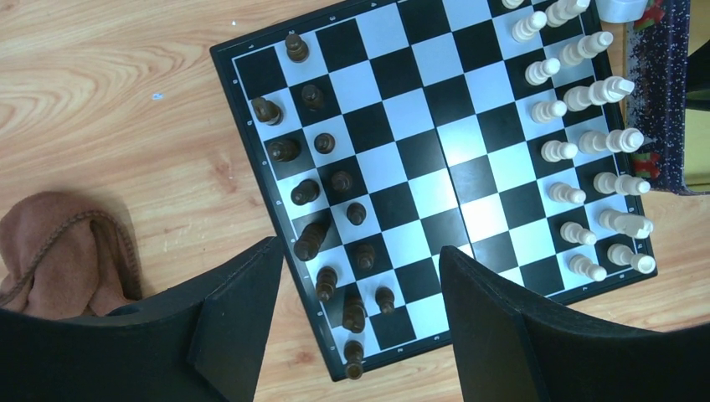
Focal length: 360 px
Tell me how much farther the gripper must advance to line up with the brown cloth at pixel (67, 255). around 2.1in
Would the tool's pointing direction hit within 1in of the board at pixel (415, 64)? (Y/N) N
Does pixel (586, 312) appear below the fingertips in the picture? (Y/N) Y
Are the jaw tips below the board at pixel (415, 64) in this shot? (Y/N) Y
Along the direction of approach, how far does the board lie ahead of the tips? around 6.8in
